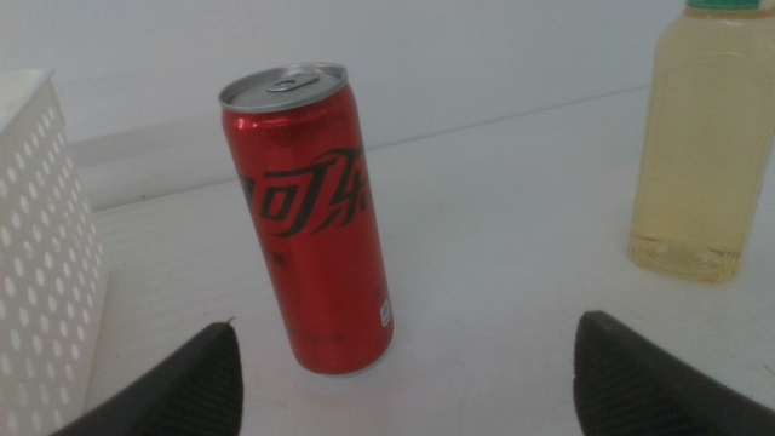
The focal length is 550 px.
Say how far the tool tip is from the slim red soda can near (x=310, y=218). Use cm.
11.1
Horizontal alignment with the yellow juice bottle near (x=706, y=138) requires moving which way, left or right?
right
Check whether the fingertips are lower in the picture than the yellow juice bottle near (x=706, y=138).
yes
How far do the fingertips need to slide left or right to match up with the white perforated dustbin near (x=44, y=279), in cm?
left 17.1
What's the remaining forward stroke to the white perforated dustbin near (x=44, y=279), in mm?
141
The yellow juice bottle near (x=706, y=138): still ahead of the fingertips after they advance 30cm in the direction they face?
no
